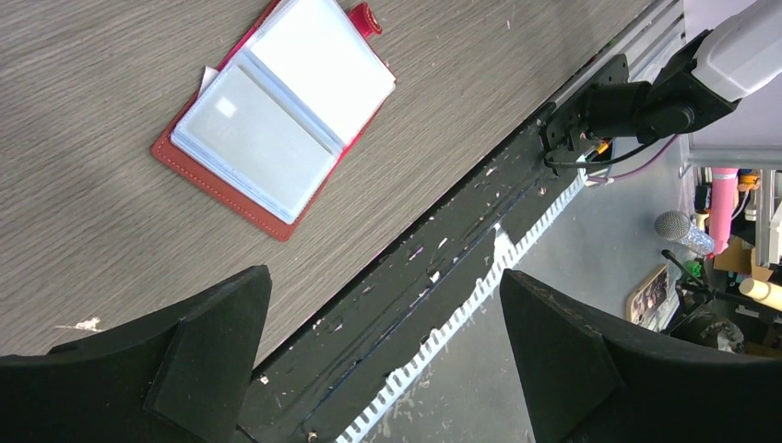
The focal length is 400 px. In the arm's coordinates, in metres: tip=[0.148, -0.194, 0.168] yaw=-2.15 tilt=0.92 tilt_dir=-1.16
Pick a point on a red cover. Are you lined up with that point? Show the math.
Red cover: pixel (167, 152)
Where the gripper would land if it went straight down: (253, 222)
Gap right in the picture ≈ -0.050 m
Gap up in the picture ≈ 0.045 m
Picture right, in the arm's axes = (cos(yaw), sin(yaw)) = (cos(-2.15), sin(-2.15)) = (-0.547, -0.837)
Picture up, in the arm's axes = (-sin(yaw), cos(yaw)) = (0.837, -0.547)
Move = gap right × picture right + gap up × picture up = -0.050 × (-0.547, -0.837) + 0.045 × (0.837, -0.547) = (0.065, 0.017) m
New position = tip + move = (0.148, -0.194) + (0.065, 0.017) = (0.213, -0.177) m
Length of the move = √(0.065² + 0.017²) = 0.067 m
Lined up (within 0.02 m)? 0.067 ≥ 0.02, so no
